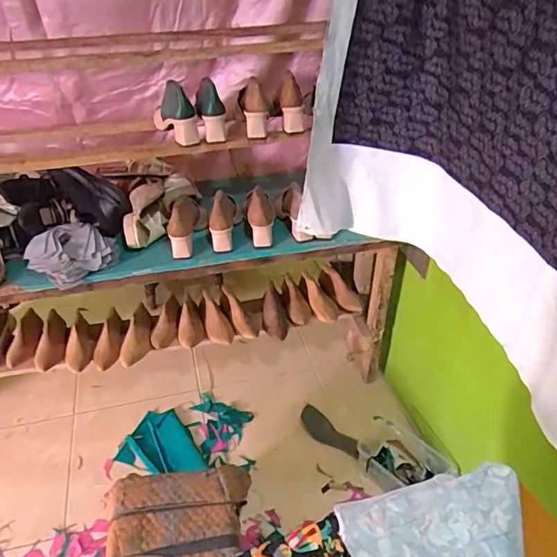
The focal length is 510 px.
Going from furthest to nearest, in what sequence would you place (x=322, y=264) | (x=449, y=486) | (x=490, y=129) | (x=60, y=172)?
(x=322, y=264), (x=60, y=172), (x=490, y=129), (x=449, y=486)

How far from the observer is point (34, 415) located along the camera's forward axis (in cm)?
167.3

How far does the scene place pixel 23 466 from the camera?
4.971ft

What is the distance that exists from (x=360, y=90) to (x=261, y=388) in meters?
1.020

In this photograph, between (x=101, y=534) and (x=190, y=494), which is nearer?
(x=190, y=494)

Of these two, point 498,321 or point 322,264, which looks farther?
point 322,264

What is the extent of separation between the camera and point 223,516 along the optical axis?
3.585 feet

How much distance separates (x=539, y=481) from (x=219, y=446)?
2.850 ft

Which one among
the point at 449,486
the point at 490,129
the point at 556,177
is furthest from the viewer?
the point at 490,129

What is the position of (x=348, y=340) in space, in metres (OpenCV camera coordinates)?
(0.260, 0.232, 1.896)

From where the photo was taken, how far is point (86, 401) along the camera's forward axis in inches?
66.63

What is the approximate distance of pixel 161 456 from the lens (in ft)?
5.074

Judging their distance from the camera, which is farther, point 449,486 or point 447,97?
point 447,97

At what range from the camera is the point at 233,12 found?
146.5cm

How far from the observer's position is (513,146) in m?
0.944

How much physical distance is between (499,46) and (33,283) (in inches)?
43.82

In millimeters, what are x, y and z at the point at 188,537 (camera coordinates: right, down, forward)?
(-188, 539, 1056)

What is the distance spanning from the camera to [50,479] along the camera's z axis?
146.9 cm

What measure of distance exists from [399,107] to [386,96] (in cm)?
3.9

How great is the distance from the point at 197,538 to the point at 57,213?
0.855m

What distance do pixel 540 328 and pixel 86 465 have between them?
129.2cm

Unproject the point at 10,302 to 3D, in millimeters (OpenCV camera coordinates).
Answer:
(-646, 58, 1222)

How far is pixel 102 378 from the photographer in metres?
1.754
